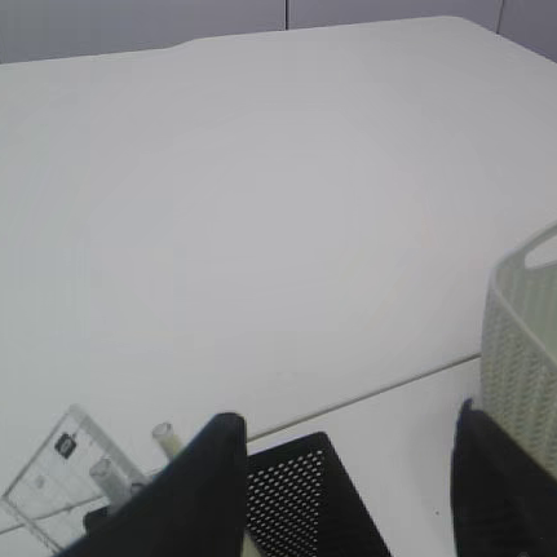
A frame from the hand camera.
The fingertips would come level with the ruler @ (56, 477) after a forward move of 1.0 inches.
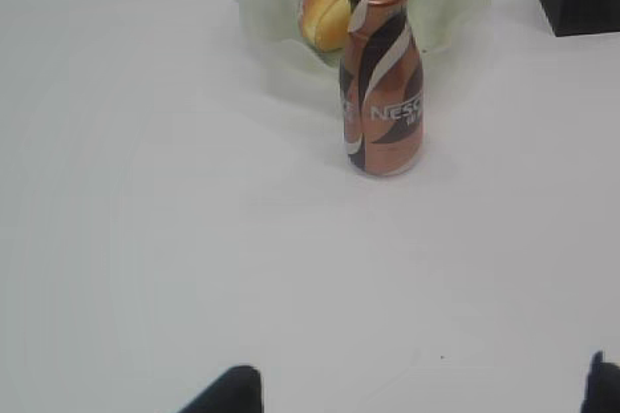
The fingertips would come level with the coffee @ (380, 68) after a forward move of 12.6 inches.
